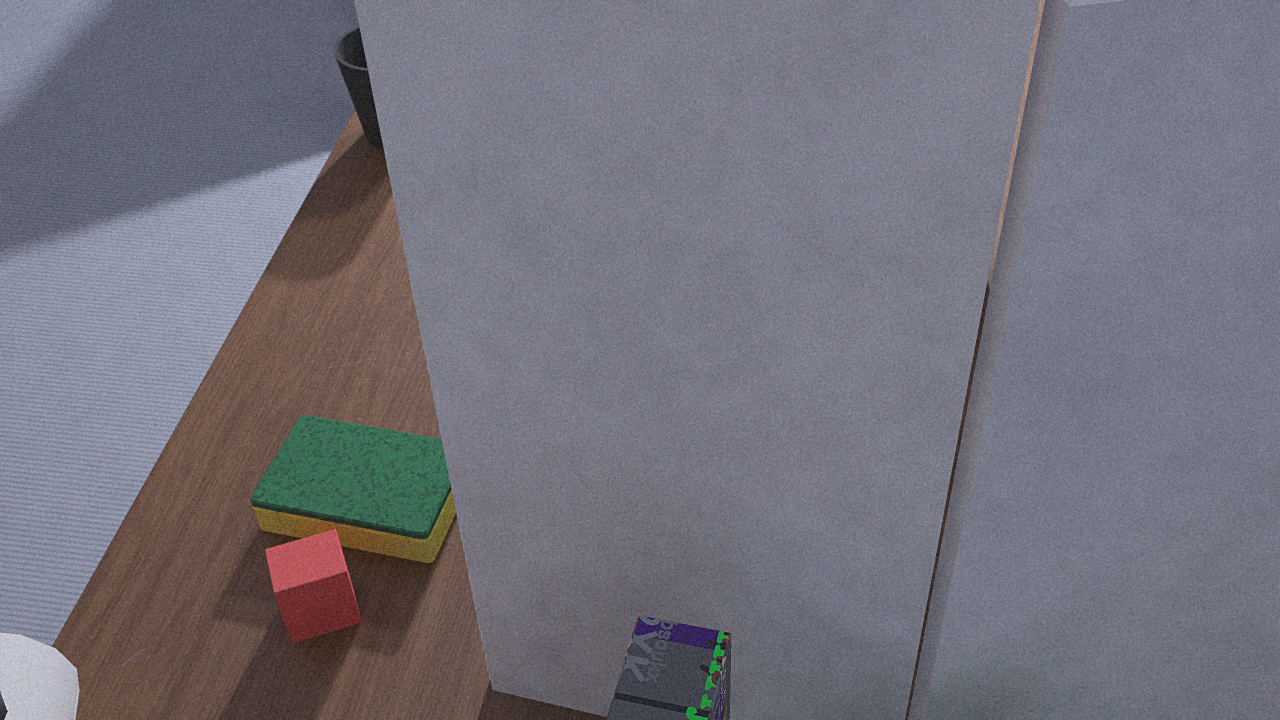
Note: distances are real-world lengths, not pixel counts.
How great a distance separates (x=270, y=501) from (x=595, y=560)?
9.72 inches

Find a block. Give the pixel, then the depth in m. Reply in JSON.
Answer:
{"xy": [312, 586], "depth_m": 0.701}

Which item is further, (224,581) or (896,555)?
(224,581)

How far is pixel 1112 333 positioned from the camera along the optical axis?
17.60 inches

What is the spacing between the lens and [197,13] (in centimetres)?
272.6

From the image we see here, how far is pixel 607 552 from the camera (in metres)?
0.592

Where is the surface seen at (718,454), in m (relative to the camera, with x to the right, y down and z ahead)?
(0.030, 0.036, 0.528)

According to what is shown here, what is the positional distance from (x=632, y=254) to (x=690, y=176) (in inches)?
1.66

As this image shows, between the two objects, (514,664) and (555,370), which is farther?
(514,664)

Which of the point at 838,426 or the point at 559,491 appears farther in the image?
the point at 559,491

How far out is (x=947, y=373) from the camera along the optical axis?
46.6 cm

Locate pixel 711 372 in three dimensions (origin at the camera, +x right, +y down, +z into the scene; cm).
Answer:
(2.6, 0.5, 49.8)

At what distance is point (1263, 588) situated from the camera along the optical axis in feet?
1.874

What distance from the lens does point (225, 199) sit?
2.281 metres

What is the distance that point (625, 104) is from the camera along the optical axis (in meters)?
0.427

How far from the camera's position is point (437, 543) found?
2.496 ft

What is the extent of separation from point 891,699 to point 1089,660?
86 mm

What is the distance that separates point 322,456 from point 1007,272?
18.56 inches
